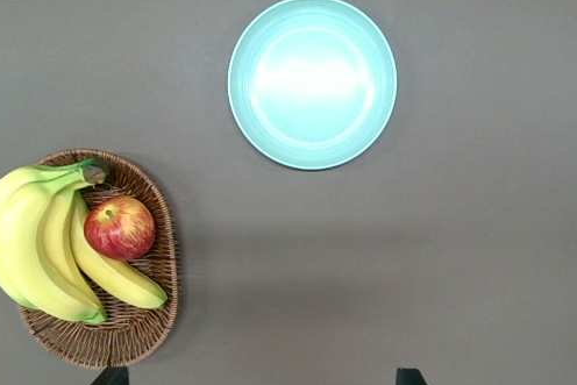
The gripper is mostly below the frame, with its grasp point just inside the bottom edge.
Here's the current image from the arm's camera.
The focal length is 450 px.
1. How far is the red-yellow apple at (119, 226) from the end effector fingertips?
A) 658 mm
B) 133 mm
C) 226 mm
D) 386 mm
D) 386 mm
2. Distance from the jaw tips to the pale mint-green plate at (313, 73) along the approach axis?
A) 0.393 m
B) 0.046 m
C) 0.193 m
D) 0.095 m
A) 0.393 m
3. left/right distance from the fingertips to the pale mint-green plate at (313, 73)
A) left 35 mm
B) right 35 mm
B) right 35 mm
